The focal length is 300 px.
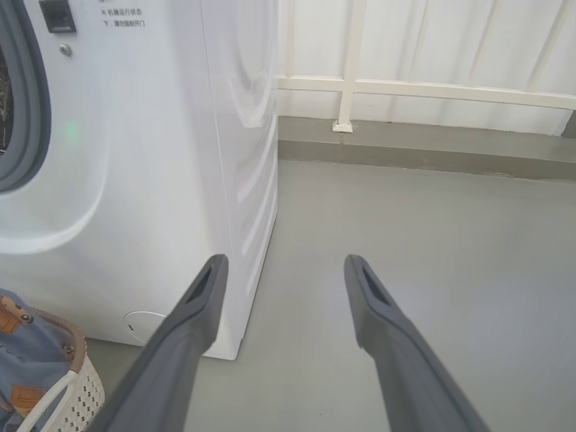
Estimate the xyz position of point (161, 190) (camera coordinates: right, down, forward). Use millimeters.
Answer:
(-109, -22, 249)

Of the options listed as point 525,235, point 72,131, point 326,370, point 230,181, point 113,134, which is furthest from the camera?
point 525,235

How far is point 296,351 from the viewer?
46.7 cm

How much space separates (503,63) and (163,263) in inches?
42.88

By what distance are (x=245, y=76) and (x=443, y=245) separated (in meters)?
0.56

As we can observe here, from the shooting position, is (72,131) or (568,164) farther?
(568,164)

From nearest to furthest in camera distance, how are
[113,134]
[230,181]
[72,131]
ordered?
1. [113,134]
2. [72,131]
3. [230,181]

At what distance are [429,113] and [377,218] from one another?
1.763ft

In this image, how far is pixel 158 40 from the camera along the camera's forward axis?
0.18m

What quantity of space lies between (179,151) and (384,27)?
873mm

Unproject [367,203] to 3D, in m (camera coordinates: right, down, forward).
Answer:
(0.210, -0.032, 0.785)

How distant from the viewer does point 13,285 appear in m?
0.38

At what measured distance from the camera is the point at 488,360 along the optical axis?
18.10 inches

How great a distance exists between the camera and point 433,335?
1.616ft

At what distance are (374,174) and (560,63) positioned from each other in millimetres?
648

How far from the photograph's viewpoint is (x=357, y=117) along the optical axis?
1057 millimetres

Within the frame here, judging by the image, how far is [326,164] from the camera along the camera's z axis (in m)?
0.94

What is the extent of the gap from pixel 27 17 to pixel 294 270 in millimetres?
523

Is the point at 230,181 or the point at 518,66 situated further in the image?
the point at 518,66

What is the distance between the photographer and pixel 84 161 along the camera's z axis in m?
0.26

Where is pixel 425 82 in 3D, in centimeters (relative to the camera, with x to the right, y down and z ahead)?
(41.7, -40.4, 89.4)

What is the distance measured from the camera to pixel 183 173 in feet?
0.77

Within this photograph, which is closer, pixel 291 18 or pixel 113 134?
pixel 113 134
